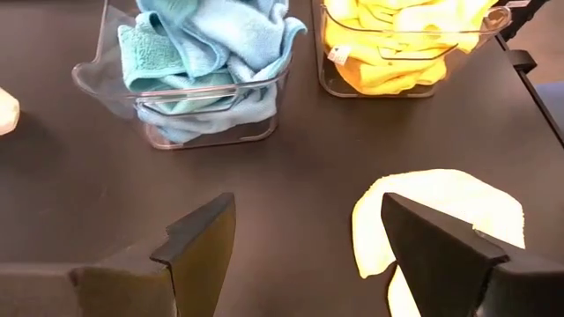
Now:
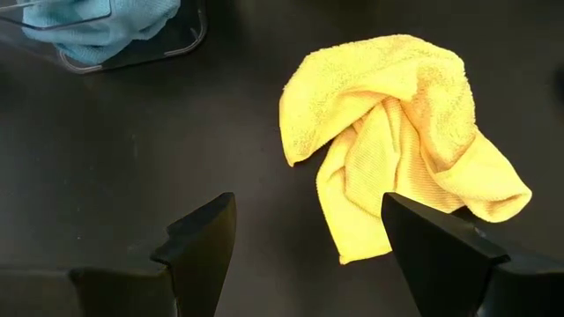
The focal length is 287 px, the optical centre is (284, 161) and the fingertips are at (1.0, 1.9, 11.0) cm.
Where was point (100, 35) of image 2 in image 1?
[203, 124]
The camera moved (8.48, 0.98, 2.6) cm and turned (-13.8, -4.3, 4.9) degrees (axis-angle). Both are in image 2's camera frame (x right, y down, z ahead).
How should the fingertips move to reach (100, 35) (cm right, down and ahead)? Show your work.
Same point in image 1: (203, 124)
Lens distortion: small
Corrected for the turn = (203, 124) rotated by (13.8, 4.3, -4.9) degrees = (216, 58)
Shift in x = 216 − 100 = 116 px
Pixels from centre = 216 − 284 = -68 px
Depth = (focal length × move right − pixels from centre × move ahead) ÷ shift = (287 × 8.48 − (-68) × 2.6) ÷ 116 = (2433.76 − (-176.8)) ÷ 116 = 2610.56 ÷ 116 = 22.5 cm
Right of the camera ≈ -14.7 cm
Down from the camera ≈ -10.0 cm
From the fingertips = (right, down, depth) − fingertips = (-14.7, -10.0, 22.5) − (1.0, 1.9, 11.0) = (-15.7, -11.9, 11.5) cm
Between the fingers? no
